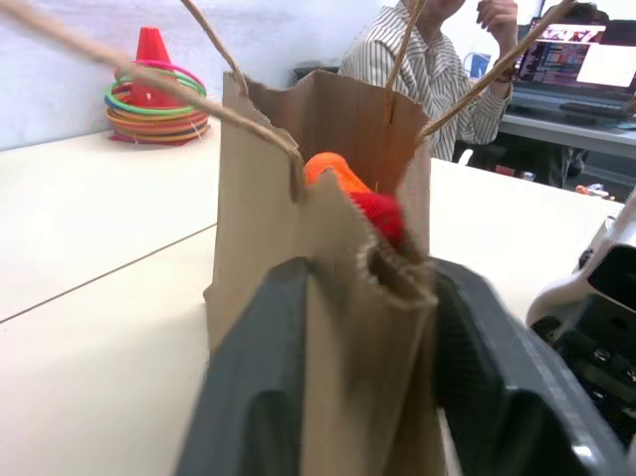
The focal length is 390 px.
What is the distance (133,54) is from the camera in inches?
25.27

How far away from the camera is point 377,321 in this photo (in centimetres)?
7.2

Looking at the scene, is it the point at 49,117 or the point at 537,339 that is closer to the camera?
the point at 537,339

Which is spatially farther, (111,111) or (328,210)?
(111,111)

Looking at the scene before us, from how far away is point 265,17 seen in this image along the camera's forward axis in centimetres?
82.3

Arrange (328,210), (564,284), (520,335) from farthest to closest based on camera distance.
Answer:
(564,284)
(328,210)
(520,335)

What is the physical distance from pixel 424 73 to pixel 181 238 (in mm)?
792

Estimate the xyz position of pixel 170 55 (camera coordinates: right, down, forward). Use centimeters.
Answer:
(-25.8, -32.1, 68.7)

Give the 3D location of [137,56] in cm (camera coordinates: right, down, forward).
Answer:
(-29.3, -29.7, 63.8)

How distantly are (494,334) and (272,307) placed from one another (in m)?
0.04

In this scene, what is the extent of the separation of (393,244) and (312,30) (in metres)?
0.98

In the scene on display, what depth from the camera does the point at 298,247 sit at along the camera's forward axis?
0.332 ft

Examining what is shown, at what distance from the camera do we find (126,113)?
1.961 feet

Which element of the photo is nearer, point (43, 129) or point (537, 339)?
point (537, 339)

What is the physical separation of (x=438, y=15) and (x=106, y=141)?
2.486 ft

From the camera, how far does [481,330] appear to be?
0.206 ft

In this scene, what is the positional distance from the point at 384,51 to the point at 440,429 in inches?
36.19

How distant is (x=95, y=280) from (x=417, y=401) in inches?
12.47

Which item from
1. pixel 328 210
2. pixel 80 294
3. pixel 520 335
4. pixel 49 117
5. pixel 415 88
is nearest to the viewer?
pixel 520 335

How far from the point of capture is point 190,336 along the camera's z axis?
26.4 centimetres

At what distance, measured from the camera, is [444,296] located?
0.07m

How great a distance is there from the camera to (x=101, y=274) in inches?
12.67

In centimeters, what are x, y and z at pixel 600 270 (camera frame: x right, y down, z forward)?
(11.7, 1.4, 16.1)
